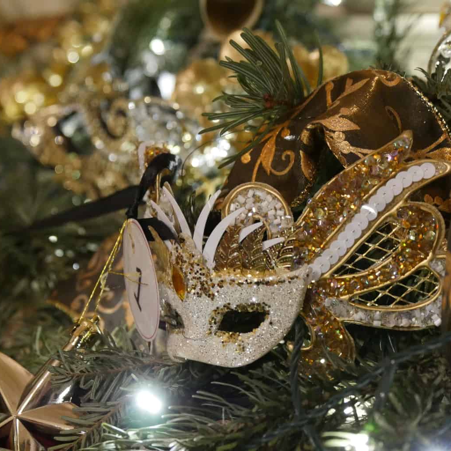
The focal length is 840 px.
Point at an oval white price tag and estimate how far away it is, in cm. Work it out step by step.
Location: (141, 280)
Endpoints: (131, 219), (150, 340)
Apparent size = √((150 - 131)² + (340 - 219)²) = 122 px
Physical size ≈ 5.8 cm
Depth = focal length · physical size / apparent size = 840 · 5.8 / 122 = 39.9 cm
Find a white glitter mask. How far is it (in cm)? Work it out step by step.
Location: (229, 277)
Endpoints: (218, 364), (242, 185)
Apparent size = √((242 - 218)² + (364 - 185)²) = 181 px
Physical size ≈ 8.3 cm
Depth = focal length · physical size / apparent size = 840 · 8.3 / 181 = 38.5 cm
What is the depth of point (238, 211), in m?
0.390
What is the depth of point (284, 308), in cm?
37.7
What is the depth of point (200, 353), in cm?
38.7
